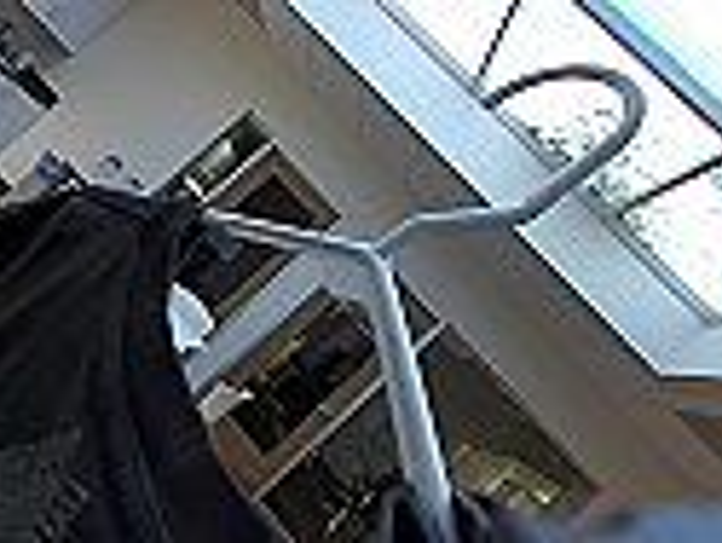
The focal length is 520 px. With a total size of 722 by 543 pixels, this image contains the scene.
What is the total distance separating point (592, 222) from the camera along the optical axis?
3552mm

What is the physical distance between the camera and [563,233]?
3.541 metres

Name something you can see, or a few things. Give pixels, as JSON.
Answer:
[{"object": "white hanger", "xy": [401, 337]}]

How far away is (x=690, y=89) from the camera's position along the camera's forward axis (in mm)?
2464

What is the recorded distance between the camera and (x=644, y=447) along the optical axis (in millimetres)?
3583

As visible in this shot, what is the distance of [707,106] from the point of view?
2.443 m
